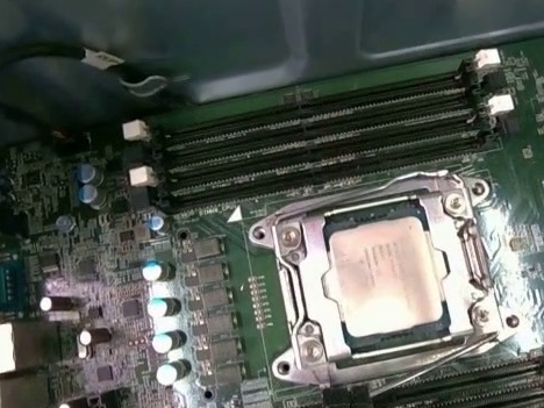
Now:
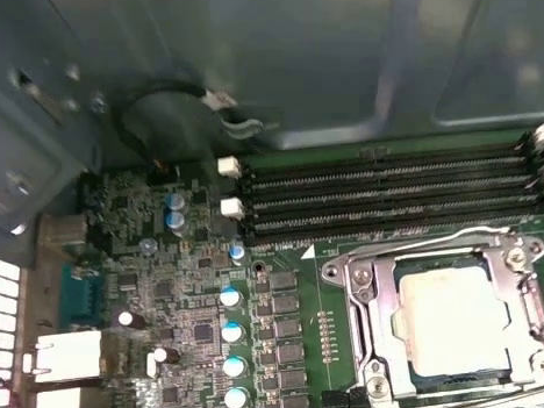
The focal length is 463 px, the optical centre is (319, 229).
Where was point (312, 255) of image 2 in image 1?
[238, 217]
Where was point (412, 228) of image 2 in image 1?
[343, 179]
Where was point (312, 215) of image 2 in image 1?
[235, 174]
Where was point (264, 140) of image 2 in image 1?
[178, 93]
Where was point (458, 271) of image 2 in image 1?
[393, 222]
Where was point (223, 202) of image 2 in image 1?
[132, 172]
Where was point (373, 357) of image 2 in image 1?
[306, 320]
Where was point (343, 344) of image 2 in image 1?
[276, 309]
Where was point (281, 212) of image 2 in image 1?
[202, 173]
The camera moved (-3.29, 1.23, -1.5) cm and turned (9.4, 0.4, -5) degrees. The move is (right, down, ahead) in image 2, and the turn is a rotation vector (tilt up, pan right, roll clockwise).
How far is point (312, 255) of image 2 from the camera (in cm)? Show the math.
Same point in image 1: (238, 217)
Lens distortion: small
Corrected for the turn = (238, 217) rotated by (-9.4, -0.4, 5) degrees = (232, 286)
Parallax in x = 232 - 312 = -80 px
Pixels from centre = 232 - 319 = -87 px
Depth = (focal length * move right - pixels from centre * move ahead) / parallax = (463 * (-3.29) - (-87) * (-1.5)) / (-80) = (-1523.27 - 130.5) / (-80) = -1653.77 / (-80) = 20.7 cm
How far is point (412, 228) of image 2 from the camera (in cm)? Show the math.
Same point in image 1: (343, 179)
Lens distortion: small
Corrected for the turn = (343, 179) rotated by (-9.4, -0.4, 5) degrees = (341, 257)
Parallax in x = 341 - 412 = -71 px
Pixels from centre = 341 - 319 = 22 px
Depth = (focal length * move right - pixels from centre * move ahead) / parallax = (463 * (-3.29) - 22 * (-1.5)) / (-71) = (-1523.27 - (-33)) / (-71) = -1490.27 / (-71) = 21.0 cm
